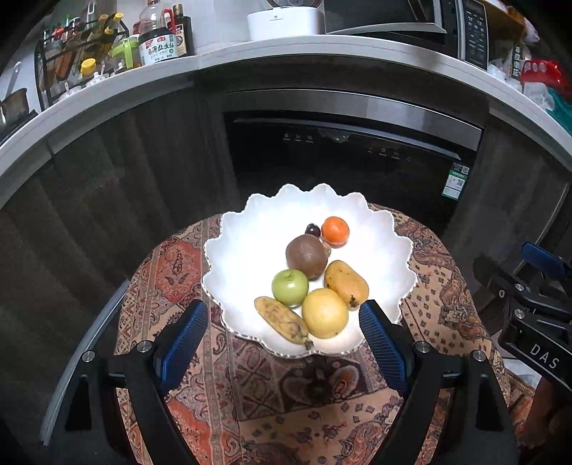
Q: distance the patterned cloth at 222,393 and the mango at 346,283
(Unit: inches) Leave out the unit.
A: 8.2
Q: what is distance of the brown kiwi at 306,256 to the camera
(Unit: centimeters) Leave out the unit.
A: 29.4
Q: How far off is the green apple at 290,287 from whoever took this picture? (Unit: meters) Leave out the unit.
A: 0.265
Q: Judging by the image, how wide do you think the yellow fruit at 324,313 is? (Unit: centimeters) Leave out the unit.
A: 5.2
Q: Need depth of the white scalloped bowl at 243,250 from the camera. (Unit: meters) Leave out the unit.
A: 0.333
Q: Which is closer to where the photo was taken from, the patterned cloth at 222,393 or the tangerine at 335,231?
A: patterned cloth
